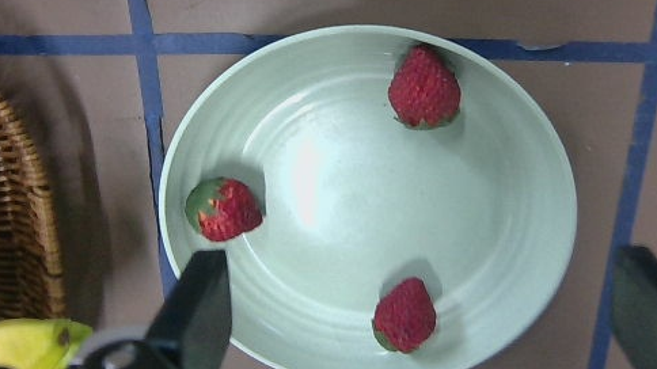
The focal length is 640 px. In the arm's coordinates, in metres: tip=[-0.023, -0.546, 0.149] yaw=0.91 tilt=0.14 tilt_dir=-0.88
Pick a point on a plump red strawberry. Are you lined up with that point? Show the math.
Plump red strawberry: at (424, 92)
Spot straight below the gripper: (414, 105)
Offset right in the image ≈ 0.004 m
Offset up in the image ≈ 0.006 m
Image right, in the arm's axes = (cos(yaw), sin(yaw)) = (cos(0.91), sin(0.91)) = (0.614, 0.790)
Image up, in the arm's axes = (-sin(yaw), cos(yaw)) = (-0.790, 0.614)
Move = offset right × image right + offset up × image up = 0.004 × (0.614, 0.790) + 0.006 × (-0.790, 0.614) = (-0.002, 0.007) m
Goal = tip + move = (-0.023, -0.546) + (-0.002, 0.007) = (-0.025, -0.539) m
Distance to move = √((-0.002)² + 0.007²) = 0.007 m
Lined up (within 0.02 m)? 0.007 < 0.02, so yes
